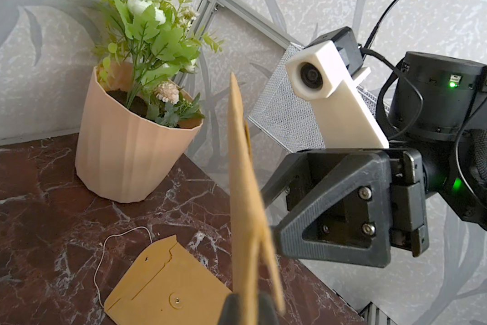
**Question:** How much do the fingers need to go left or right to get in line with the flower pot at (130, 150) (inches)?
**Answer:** left: 7.4 inches

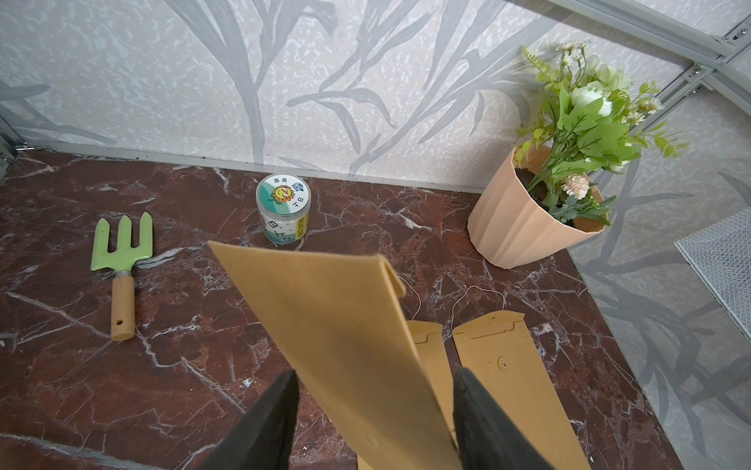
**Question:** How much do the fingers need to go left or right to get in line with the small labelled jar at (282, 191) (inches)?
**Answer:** left: 5.7 inches

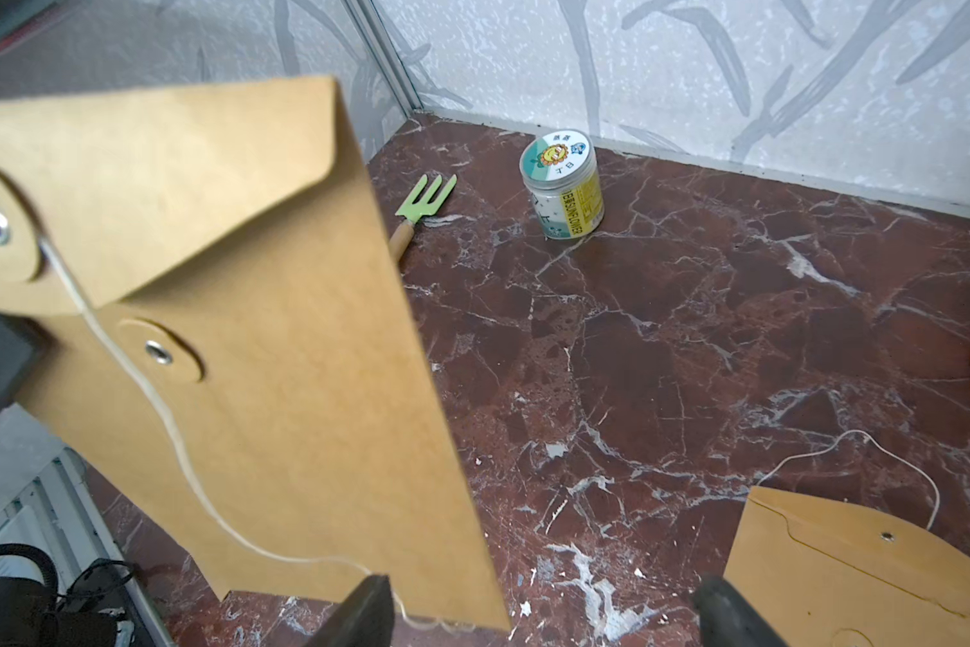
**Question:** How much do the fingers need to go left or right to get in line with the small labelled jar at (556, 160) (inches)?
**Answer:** right: 0.5 inches

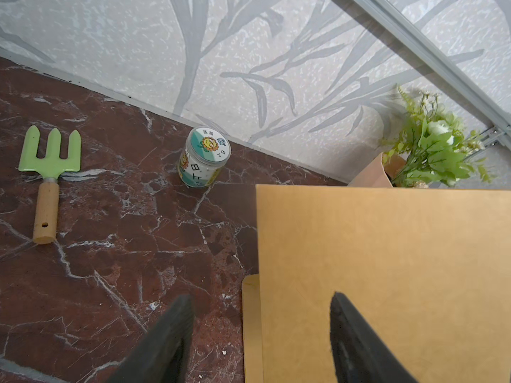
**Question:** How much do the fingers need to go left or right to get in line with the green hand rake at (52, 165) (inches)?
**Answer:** left: 12.4 inches

